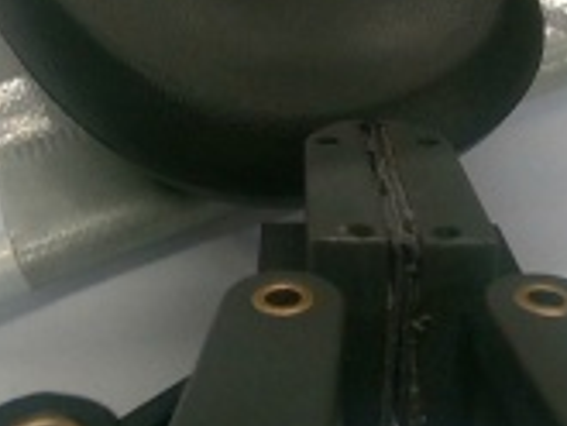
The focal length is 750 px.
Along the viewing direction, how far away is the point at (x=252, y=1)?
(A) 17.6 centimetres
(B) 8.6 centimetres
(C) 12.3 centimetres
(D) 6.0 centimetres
(C)
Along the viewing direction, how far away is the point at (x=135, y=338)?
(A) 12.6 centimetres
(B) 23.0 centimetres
(A)
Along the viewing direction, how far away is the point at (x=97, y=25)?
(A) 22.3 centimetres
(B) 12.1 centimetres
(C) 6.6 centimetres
(B)
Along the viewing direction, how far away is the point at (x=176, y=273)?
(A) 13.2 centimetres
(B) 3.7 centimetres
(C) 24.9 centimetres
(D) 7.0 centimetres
(A)
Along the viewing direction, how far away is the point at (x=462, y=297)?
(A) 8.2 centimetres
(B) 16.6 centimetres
(A)
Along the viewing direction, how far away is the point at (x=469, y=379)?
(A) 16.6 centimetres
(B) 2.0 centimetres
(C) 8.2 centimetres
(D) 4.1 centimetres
(C)
